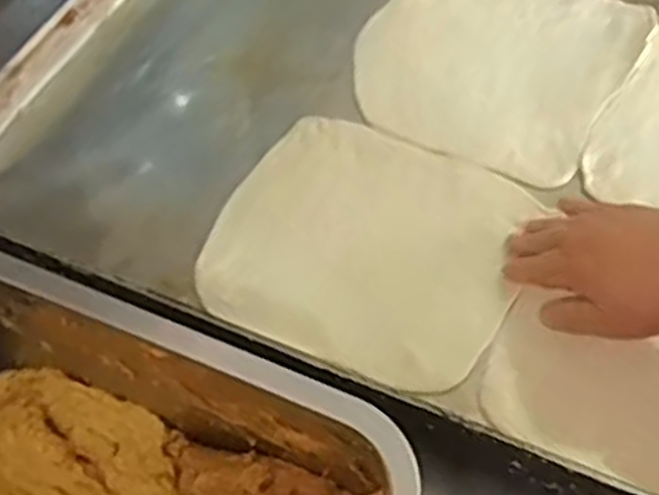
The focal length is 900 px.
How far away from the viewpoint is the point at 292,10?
2.434 feet

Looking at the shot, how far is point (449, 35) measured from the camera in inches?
27.48

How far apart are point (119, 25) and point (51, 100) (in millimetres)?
77

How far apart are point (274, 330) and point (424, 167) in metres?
0.157

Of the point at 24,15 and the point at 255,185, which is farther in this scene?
the point at 24,15

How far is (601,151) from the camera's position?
0.615 m

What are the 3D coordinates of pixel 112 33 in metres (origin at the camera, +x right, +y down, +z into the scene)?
(-0.151, -0.152, 0.710)

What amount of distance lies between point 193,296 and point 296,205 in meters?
0.090

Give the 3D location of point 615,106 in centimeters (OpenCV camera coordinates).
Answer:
(20.5, -10.2, 63.3)

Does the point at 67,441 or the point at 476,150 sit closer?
the point at 67,441

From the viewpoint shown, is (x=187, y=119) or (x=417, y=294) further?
(x=187, y=119)

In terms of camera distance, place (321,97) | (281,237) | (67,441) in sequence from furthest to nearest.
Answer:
(321,97)
(281,237)
(67,441)

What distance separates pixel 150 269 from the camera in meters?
0.640

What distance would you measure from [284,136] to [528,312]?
0.720 feet

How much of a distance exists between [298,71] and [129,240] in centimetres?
17.7

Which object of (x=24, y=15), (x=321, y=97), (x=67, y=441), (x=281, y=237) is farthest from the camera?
(x=24, y=15)

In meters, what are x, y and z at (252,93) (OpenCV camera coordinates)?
(-0.052, -0.109, 0.685)

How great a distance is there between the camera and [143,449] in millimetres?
535

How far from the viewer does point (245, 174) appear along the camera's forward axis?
2.105 ft

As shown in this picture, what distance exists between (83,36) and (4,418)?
310mm

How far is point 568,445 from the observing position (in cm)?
50.0

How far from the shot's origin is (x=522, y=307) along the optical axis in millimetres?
545

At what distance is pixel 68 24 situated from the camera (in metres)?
0.741
